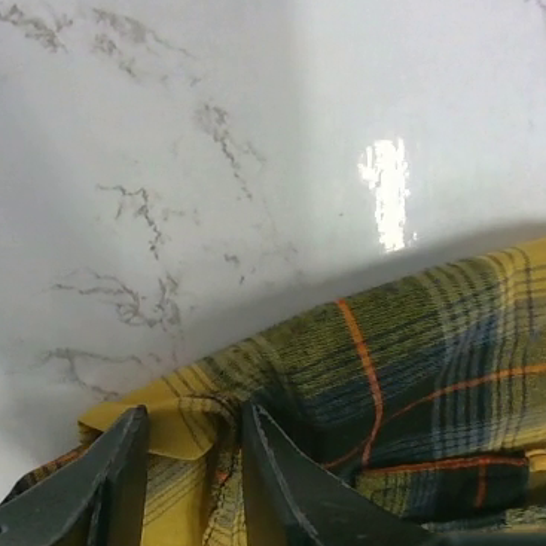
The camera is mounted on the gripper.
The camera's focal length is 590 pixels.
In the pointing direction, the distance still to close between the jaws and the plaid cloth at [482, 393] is 0.6 inches.
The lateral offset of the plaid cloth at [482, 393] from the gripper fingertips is 3.3 inches to the right.
